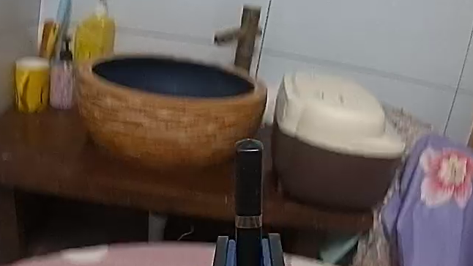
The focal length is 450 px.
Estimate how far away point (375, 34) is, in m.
1.155
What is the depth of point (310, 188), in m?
0.759
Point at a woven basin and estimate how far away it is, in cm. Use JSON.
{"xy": [171, 112], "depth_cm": 73.0}
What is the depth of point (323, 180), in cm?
74.2
